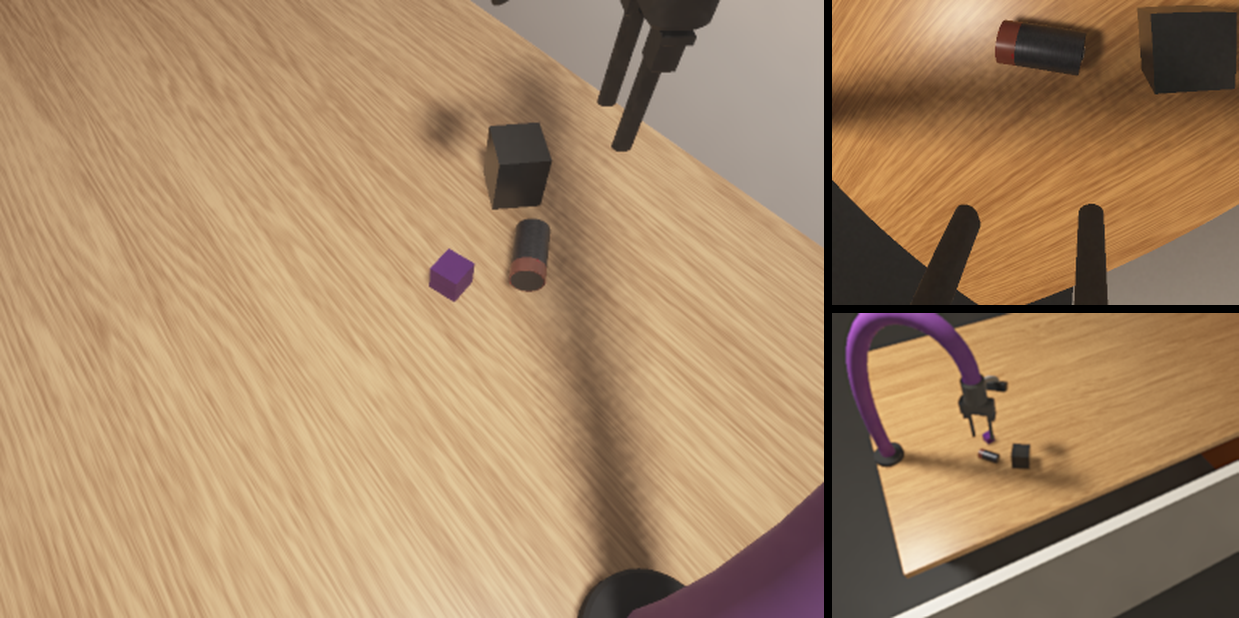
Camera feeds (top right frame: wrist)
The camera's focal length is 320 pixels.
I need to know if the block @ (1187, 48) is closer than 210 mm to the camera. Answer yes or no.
yes

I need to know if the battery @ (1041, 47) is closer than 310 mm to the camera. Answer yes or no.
yes

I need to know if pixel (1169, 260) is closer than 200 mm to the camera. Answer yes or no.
no

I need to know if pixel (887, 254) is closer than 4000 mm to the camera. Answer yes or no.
yes

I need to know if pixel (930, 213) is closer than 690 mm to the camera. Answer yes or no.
yes

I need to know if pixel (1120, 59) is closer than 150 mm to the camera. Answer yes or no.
no

